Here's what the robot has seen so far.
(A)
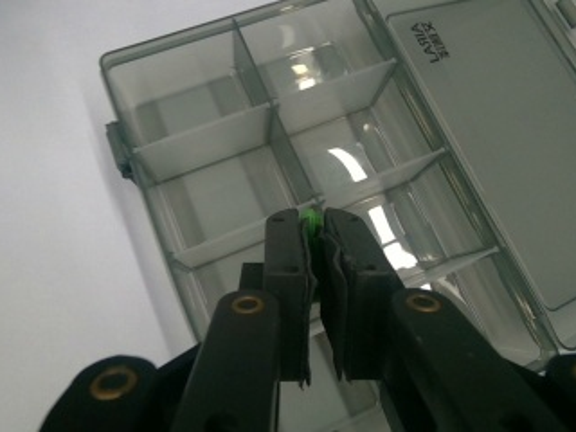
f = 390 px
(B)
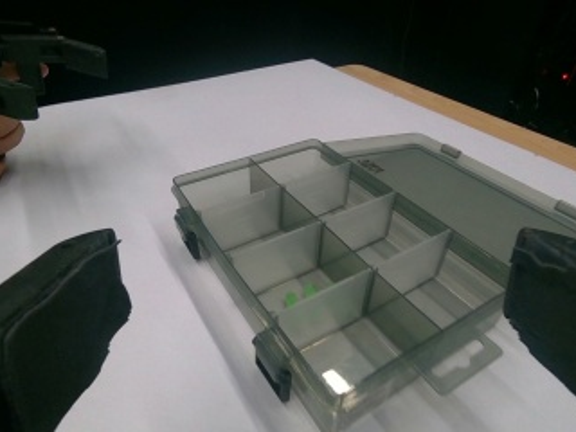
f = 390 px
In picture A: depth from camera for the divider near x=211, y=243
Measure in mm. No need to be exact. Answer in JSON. {"answer_mm": 157}
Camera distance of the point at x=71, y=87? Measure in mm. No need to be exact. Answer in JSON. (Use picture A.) {"answer_mm": 211}
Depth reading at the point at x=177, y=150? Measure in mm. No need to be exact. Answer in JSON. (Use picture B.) {"answer_mm": 407}
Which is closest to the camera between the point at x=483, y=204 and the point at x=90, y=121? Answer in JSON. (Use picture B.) {"answer": "point at x=483, y=204"}
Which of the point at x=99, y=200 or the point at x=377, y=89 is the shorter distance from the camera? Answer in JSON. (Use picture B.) {"answer": "point at x=99, y=200"}
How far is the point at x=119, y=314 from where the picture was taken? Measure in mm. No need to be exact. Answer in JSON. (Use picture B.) {"answer_mm": 85}
